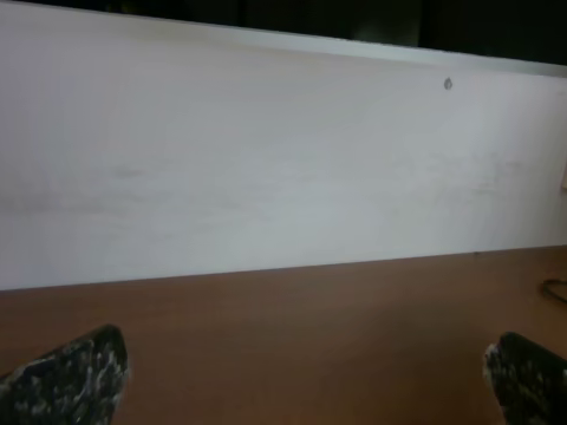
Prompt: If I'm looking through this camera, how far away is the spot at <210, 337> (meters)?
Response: 0.489 meters

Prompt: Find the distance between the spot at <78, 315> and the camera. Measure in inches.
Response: 20.8 inches

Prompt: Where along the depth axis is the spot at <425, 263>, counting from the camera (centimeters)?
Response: 72.7 centimeters

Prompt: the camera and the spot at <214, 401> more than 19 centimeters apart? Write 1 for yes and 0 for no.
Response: 1

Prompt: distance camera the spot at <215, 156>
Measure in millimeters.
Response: 607 millimeters

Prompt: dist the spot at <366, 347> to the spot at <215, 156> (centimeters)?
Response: 35.7 centimeters

